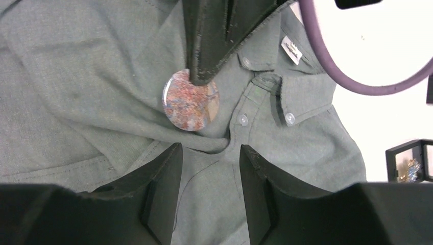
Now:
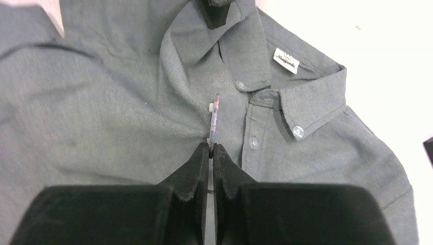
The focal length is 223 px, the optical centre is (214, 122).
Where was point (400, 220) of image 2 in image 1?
hidden
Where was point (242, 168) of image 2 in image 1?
[239, 142]
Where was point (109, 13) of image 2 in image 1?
out of view
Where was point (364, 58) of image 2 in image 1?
[358, 66]
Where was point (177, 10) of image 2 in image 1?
out of view
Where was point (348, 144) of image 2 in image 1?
[328, 138]
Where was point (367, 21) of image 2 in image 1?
[369, 32]
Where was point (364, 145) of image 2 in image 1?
[341, 142]
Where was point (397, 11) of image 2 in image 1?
[394, 30]
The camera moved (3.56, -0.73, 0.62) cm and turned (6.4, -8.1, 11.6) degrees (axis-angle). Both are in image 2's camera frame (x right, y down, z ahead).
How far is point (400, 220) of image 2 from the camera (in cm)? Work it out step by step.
Same point in image 1: hidden, so can't triangulate
Depth by eye ~ 24.4 cm
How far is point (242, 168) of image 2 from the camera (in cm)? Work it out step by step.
Same point in image 1: (239, 142)
Lens distortion: small
With the camera's turn undone = (239, 142) rotated by (-6.4, 8.1, -11.6) degrees = (278, 159)
Shift in x = 278 - 242 = 36 px
Pixels from centre = 278 - 214 = 64 px
Depth = (focal length * move right - pixels from centre * move ahead) / shift = (223 * 3.56 - 64 * 0.62) / 36 = (793.88 - 39.68) / 36 = 754.2 / 36 = 21.0 cm
